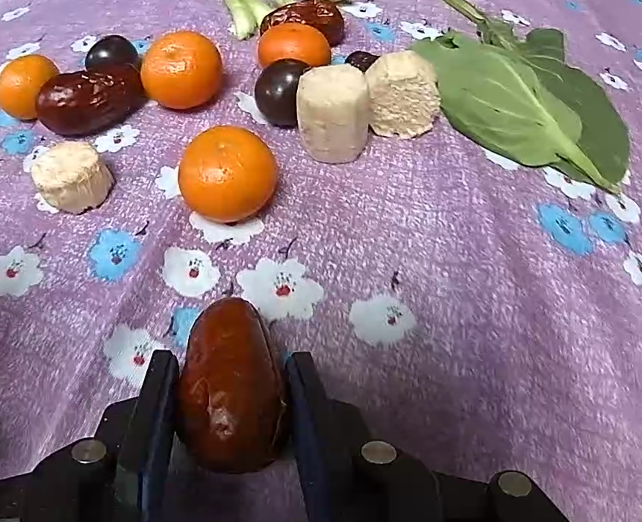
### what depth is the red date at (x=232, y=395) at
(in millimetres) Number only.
98

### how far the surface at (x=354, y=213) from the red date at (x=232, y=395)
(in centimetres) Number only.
9.0

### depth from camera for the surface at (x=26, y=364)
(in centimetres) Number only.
12.5

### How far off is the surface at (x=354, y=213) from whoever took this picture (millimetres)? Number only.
167

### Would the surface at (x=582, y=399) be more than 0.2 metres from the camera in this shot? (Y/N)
N

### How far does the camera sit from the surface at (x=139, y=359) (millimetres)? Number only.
130

